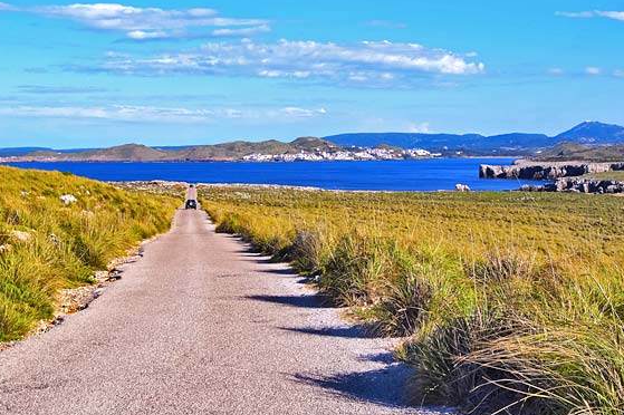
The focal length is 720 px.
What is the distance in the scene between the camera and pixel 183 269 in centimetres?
1681

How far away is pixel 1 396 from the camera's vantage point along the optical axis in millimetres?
6439

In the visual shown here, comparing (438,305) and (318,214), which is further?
(318,214)

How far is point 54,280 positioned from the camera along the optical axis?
1220cm

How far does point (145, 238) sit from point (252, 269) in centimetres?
1313

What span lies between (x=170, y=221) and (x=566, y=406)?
3929cm

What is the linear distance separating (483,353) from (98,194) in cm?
3377

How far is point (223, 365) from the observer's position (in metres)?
7.56

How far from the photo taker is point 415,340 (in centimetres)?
810

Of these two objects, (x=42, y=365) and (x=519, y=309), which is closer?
(x=519, y=309)

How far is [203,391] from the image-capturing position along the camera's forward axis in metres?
6.57

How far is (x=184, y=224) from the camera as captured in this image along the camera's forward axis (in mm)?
40722

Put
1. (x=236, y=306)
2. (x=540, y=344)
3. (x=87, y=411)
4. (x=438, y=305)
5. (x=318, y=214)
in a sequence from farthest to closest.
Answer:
(x=318, y=214), (x=236, y=306), (x=438, y=305), (x=87, y=411), (x=540, y=344)

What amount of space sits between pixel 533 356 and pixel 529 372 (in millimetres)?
261

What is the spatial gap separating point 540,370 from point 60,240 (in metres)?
13.5

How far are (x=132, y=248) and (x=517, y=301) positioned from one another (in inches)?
740

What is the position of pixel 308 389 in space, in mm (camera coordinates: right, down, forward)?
(-31, 1703, 6645)

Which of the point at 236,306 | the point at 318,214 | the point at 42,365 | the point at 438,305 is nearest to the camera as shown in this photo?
the point at 42,365

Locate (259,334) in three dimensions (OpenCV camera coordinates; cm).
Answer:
(-68, 165, 930)

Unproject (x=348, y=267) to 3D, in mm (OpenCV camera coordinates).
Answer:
(645, 1049, 12545)

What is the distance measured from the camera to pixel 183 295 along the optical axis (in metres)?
12.7

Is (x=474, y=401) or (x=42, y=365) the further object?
(x=42, y=365)

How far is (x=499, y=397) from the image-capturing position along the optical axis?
5767mm
